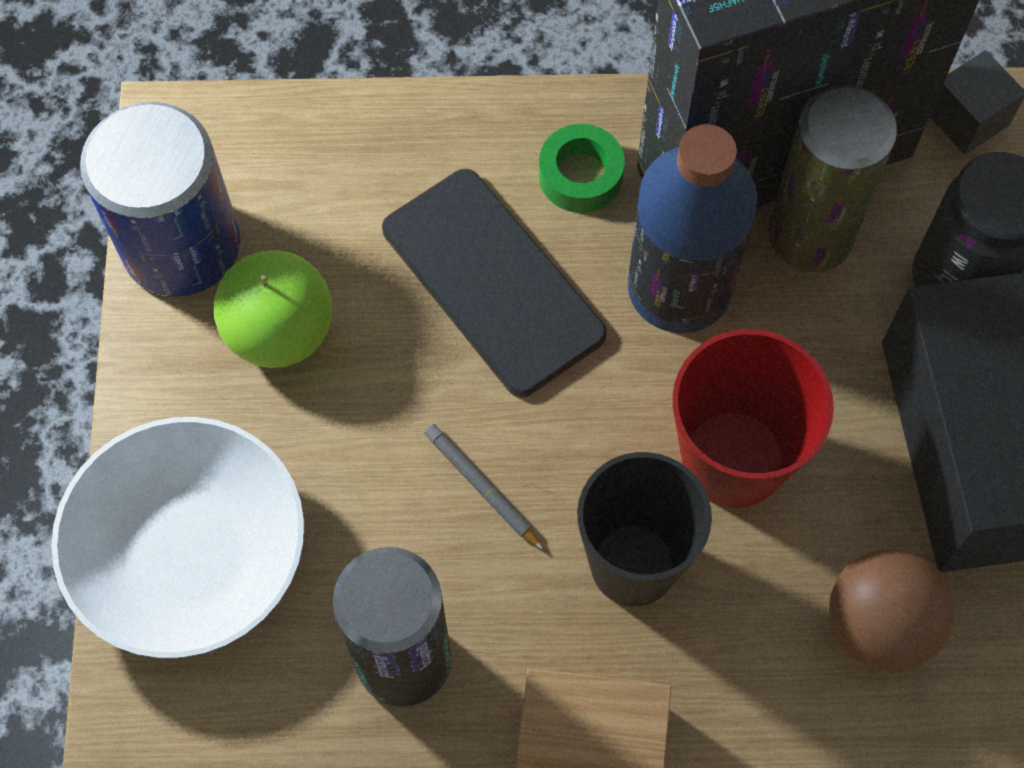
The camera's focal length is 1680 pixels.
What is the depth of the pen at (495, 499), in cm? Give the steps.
True size ~ 9.8 cm
Edge pixels: (427, 427), (541, 548)
Size in the image = sqrt((541 - 427)**2 + (548 - 427)**2) = 166 px
Depth = focal length * true size / size in the image = 1680 * 9.8 / 166 = 99.2 cm
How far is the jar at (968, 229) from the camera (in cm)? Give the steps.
True size ~ 6.9 cm
Edge pixels: (968, 162), (968, 279)
Size in the image = 279 - 162 = 117 px
Depth = focal length * true size / size in the image = 1680 * 6.9 / 117 = 99.1 cm
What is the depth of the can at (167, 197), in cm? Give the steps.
True size ~ 7.1 cm
Edge pixels: (103, 222), (222, 177)
Size in the image = sqrt((222 - 103)**2 + (222 - 177)**2) = 127 px
Depth = focal length * true size / size in the image = 1680 * 7.1 / 127 = 93.9 cm
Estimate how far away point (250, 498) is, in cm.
96.4
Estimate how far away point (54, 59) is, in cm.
216.7
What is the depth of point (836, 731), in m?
0.92
